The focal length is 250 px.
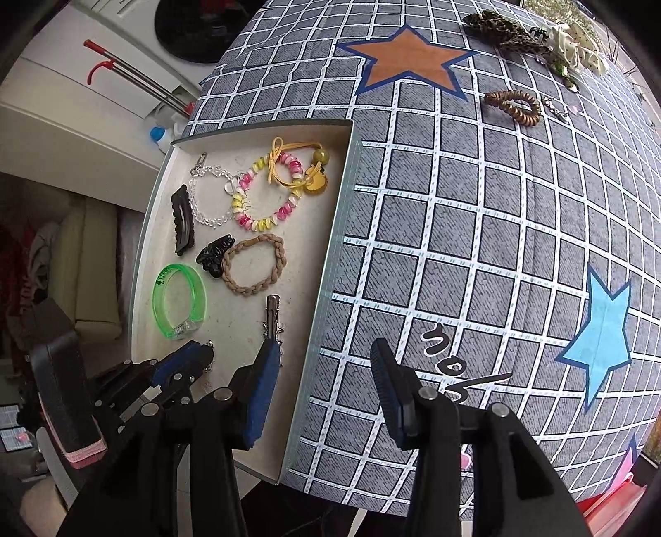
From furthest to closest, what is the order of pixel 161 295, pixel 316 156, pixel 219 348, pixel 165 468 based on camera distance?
pixel 161 295
pixel 219 348
pixel 316 156
pixel 165 468

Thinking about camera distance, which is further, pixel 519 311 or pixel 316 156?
pixel 316 156

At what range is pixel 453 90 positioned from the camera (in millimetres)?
168

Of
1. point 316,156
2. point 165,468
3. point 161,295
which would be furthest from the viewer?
point 161,295

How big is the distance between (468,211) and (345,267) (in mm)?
106

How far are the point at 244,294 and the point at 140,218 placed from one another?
131.8cm

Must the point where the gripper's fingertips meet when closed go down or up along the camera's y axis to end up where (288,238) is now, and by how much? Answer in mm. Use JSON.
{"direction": "up", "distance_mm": 71}

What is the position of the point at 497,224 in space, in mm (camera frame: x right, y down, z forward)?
(133, -44, 158)

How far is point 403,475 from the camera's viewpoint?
6.51 inches

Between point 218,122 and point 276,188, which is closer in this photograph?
point 276,188

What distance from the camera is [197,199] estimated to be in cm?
23.6

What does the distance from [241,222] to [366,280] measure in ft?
0.380

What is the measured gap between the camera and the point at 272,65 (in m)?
0.227

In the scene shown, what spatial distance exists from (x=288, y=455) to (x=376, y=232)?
0.628 feet

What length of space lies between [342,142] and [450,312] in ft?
0.510

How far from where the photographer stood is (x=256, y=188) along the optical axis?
213mm

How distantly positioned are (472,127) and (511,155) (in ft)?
0.137

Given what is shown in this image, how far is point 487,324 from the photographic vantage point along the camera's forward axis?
15.8 centimetres

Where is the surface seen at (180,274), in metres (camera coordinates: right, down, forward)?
(-0.150, -0.007, 0.237)

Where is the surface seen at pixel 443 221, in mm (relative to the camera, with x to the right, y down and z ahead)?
(89, -45, 171)

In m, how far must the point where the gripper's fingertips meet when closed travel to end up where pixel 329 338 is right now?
0.063

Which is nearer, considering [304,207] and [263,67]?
[304,207]

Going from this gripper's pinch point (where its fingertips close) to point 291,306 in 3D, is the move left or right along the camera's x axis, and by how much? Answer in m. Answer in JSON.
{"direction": "left", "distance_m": 0.026}

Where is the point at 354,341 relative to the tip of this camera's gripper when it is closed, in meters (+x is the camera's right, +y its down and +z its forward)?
(0.022, 0.008, 0.057)

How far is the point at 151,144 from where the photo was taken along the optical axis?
76.5 cm

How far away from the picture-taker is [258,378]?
8.7 centimetres

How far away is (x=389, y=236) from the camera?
0.597 ft
